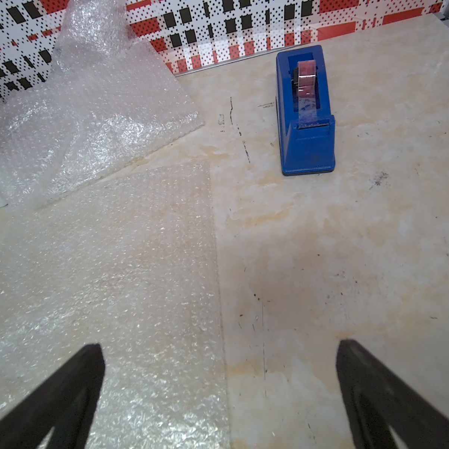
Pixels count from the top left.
Should the gripper go up or down in the onboard camera view so it's aimed squarely at the blue tape dispenser seen at (x=307, y=113)? Answer in a sentence.
In the wrist camera image, pointing straight at the blue tape dispenser seen at (x=307, y=113) requires the gripper to move up.
fingers to the crumpled sheet seen at (x=88, y=116) how far
Answer in a sentence.
The crumpled sheet seen at (x=88, y=116) is located 0.373 meters from the end effector's fingertips.
Please report the left/right offset of the blue tape dispenser seen at (x=307, y=113) from the gripper. Answer in a sentence.
Compared with the fingertips, the blue tape dispenser seen at (x=307, y=113) sits off to the side by 0.100 meters to the right.
